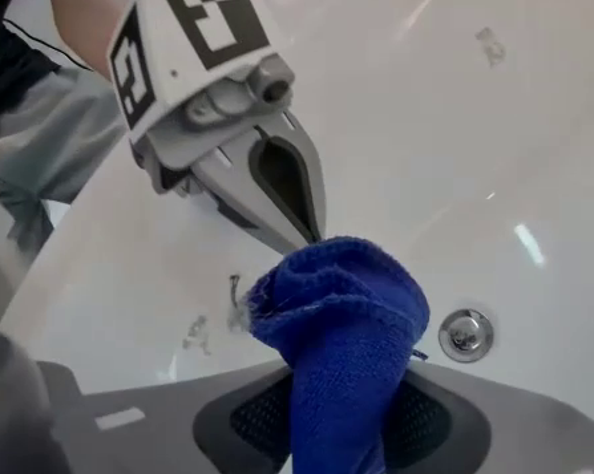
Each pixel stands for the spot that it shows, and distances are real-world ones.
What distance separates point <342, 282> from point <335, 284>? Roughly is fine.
distance from point <342, 282> to point <335, 284> is roughly 3 mm

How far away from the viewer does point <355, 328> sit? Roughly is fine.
Point <355, 328> is at a depth of 64 mm.

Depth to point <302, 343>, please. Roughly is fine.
The range from the camera to point <302, 343> is 73 mm.

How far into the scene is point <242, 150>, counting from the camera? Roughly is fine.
Point <242, 150> lies at roughly 123 mm from the camera.

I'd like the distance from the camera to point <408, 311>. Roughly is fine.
The z-distance from the camera to point <408, 311> is 73 mm.

